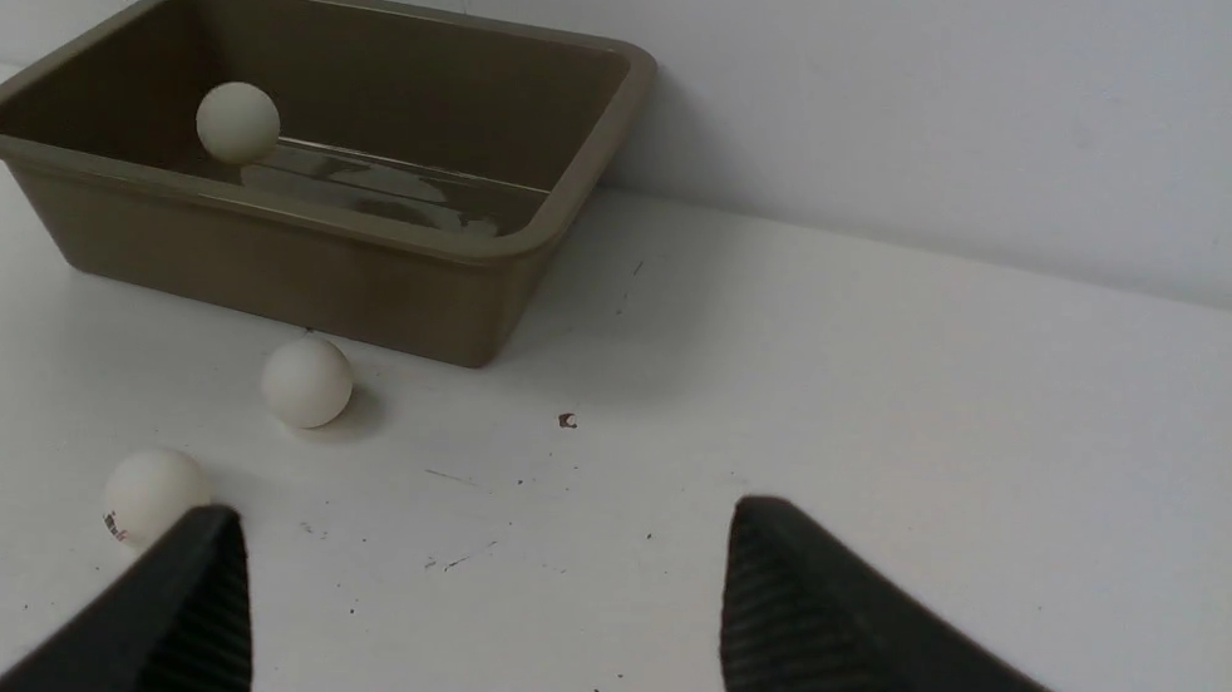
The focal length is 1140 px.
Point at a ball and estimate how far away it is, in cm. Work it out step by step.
Location: (236, 115)
Endpoints: (197, 123), (279, 123)
Size in the image = 279 − 197 = 82 px
True size ≈ 4.5 cm
Distance from the camera = focal length × true size ÷ size in the image = 1140 × 4.5 ÷ 82 = 62.6 cm
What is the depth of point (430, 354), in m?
0.550
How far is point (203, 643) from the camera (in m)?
0.100
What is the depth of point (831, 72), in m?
0.609
